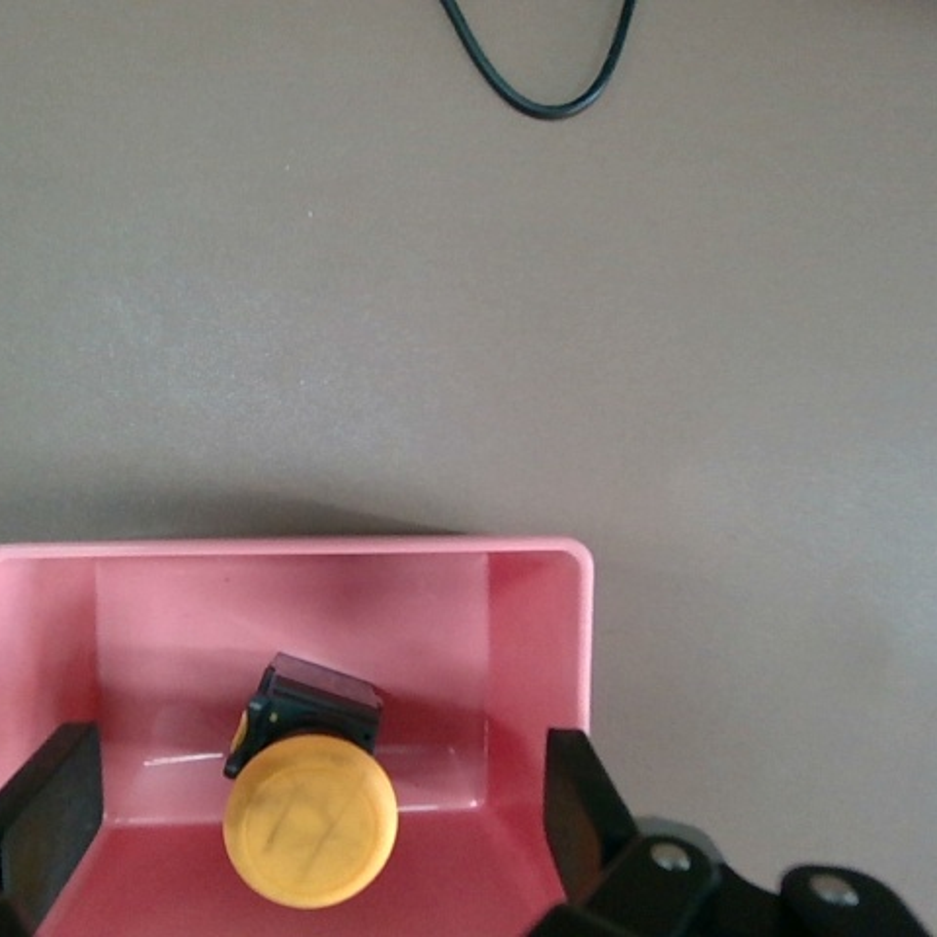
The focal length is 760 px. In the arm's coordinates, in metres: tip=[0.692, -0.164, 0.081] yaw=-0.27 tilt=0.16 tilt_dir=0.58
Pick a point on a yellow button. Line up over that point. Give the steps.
Yellow button: at (313, 818)
Going straight down, the gripper lands at: (328, 732)
Gap right in the picture: about -0.004 m
Gap up in the picture: about -0.017 m
Picture right, in the arm's axes = (cos(yaw), sin(yaw)) = (cos(-0.27), sin(-0.27)) = (0.964, -0.267)
Picture up, in the arm's axes = (-sin(yaw), cos(yaw)) = (0.267, 0.964)
Move = gap right * picture right + gap up * picture up = -0.004 * (0.964, -0.267) + (-0.017) * (0.267, 0.964) = (-0.008, -0.015) m
New position = tip + move = (0.692, -0.164) + (-0.008, -0.015) = (0.684, -0.179) m
Distance to move = sqrt((-0.008)^2 + (-0.015)^2) = 0.017 m
Already lined up (within 0.02 m)? 0.017 < 0.02, so yes
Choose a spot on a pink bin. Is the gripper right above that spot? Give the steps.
Pink bin: at (533, 586)
Going straight down, the gripper lands at: (328, 732)
Gap right in the picture: about 0.060 m
Gap up in the picture: about 0.027 m
Picture right, in the arm's axes = (cos(yaw), sin(yaw)) = (cos(-0.27), sin(-0.27)) = (0.964, -0.267)
Picture up, in the arm's axes = (-sin(yaw), cos(yaw)) = (0.267, 0.964)
Move = gap right * picture right + gap up * picture up = 0.060 * (0.964, -0.267) + 0.027 * (0.267, 0.964) = (0.065, 0.010) m
New position = tip + move = (0.692, -0.164) + (0.065, 0.010) = (0.757, -0.154) m
Distance to move = sqrt(0.065^2 + 0.010^2) = 0.066 m
Lined up (within 0.02 m)? 0.066 >= 0.02, so no
